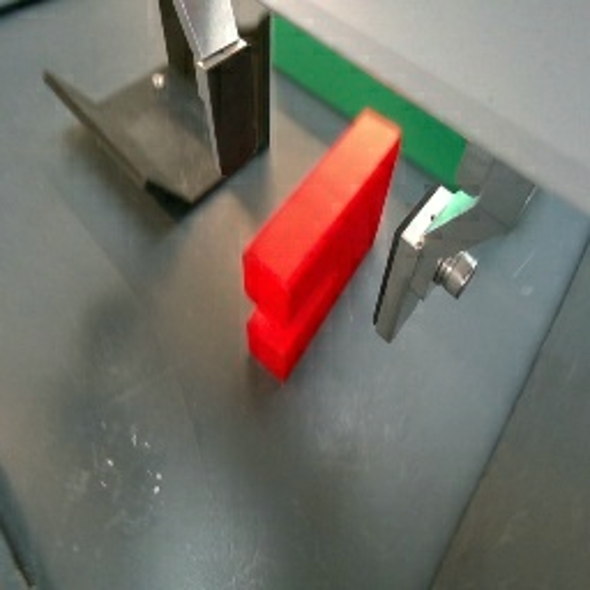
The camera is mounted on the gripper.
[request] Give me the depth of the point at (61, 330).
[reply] Approx. 7.8 in
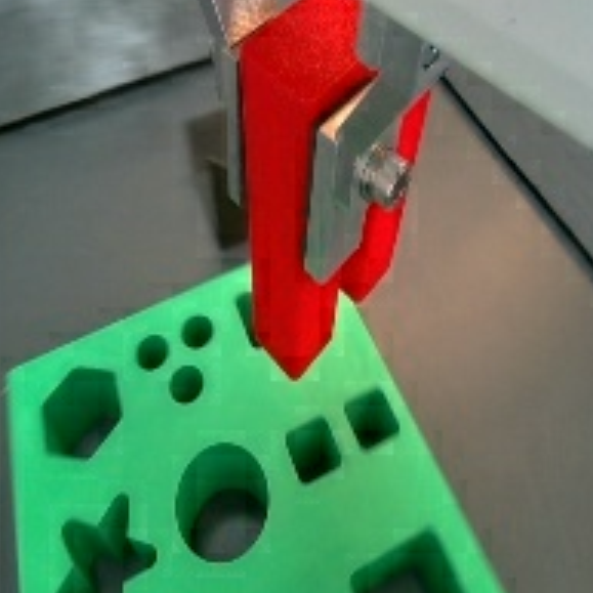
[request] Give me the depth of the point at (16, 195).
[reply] Approx. 18.2 in
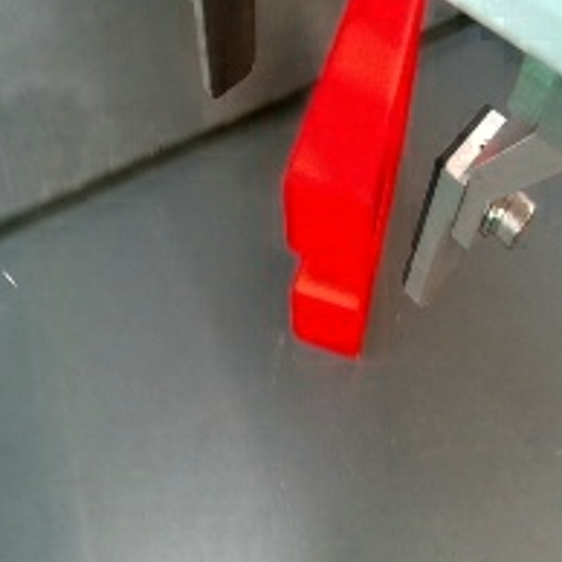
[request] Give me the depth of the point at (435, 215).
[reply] Approx. 4.6 in
